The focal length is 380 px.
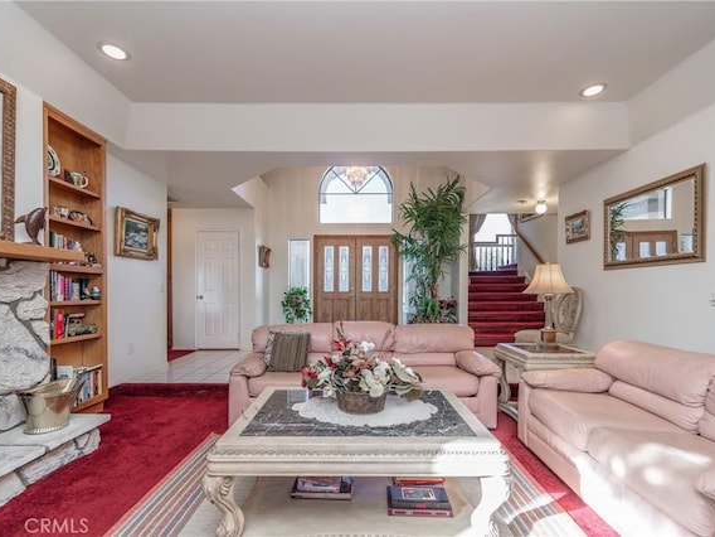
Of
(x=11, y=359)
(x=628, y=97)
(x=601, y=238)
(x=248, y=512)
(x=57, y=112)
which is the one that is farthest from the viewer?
(x=601, y=238)

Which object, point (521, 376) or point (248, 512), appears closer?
point (248, 512)

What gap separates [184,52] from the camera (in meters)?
2.64

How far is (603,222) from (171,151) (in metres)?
4.29

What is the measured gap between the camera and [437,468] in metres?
1.54

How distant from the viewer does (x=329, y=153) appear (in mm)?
3614

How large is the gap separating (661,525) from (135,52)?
12.7 feet

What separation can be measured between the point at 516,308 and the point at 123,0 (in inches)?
262

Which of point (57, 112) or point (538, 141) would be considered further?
point (538, 141)

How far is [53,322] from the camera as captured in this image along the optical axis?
112 inches

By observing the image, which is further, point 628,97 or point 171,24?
point 628,97

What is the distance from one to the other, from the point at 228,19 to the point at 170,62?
0.74 m

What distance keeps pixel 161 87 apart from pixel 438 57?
2.24m

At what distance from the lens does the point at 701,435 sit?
1.91 meters

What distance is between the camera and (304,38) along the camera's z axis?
250 cm

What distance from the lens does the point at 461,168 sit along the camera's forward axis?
417cm

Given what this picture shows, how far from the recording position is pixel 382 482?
1941 millimetres

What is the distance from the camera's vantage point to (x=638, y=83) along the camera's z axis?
3.11m

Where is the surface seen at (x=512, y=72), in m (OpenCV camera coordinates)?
(1.18, -1.49, 2.94)

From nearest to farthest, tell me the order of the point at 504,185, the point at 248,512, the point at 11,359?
the point at 248,512, the point at 11,359, the point at 504,185

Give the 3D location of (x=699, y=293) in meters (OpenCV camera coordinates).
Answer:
(2.43, 0.17, 2.80)

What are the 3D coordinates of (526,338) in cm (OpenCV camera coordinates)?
(210, 87, 480)

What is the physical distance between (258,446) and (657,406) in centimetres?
212
